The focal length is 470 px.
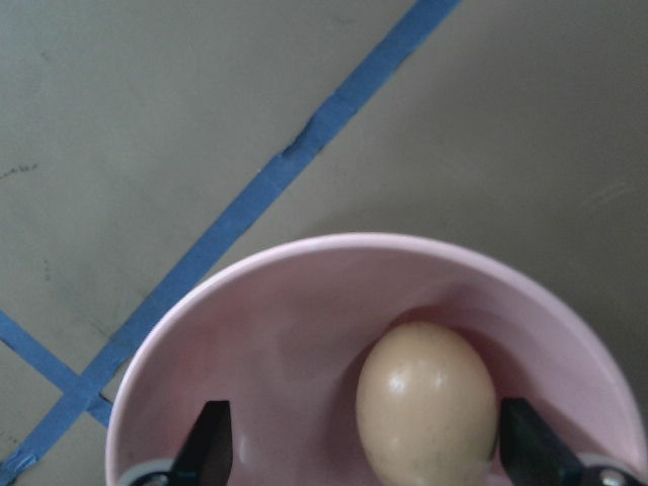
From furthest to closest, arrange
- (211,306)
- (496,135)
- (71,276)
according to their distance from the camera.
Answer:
(71,276), (496,135), (211,306)

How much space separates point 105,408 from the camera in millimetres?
182

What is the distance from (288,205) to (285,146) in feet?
0.064

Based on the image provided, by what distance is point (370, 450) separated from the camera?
13.9 cm

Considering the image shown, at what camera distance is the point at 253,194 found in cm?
16.0

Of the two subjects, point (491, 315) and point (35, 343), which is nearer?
point (491, 315)

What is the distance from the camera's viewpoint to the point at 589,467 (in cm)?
10.8

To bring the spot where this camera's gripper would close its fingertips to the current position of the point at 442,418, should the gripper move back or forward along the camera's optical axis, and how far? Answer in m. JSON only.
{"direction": "back", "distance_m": 0.031}

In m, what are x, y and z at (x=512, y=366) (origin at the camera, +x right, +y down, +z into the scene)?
(0.056, 0.038, 0.143)

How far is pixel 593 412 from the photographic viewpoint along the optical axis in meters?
0.120

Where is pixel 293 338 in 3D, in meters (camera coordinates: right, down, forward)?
(-0.012, 0.033, 0.158)

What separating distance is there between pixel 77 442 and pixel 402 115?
0.580 feet

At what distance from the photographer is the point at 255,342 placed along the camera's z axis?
0.508ft

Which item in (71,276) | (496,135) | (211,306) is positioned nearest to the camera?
(211,306)

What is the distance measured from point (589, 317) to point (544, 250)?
0.095 feet

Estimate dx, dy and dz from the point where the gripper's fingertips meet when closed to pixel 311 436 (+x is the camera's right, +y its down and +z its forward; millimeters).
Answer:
(-18, 12, 9)

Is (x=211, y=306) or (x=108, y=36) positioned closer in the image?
(x=211, y=306)

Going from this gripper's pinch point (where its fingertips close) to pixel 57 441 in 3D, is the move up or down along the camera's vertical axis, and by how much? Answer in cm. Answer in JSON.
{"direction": "down", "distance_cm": 2.2}

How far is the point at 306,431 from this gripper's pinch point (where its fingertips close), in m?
0.024

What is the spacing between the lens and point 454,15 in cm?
14.6

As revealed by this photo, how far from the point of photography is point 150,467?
0.111 m

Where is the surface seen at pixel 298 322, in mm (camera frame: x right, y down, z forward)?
(-10, 27, 155)

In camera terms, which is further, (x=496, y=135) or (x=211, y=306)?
(x=496, y=135)

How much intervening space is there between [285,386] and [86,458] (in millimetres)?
92

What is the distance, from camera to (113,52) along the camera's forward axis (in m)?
0.156

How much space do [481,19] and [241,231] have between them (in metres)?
0.103

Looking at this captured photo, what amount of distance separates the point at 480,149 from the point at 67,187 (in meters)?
0.143
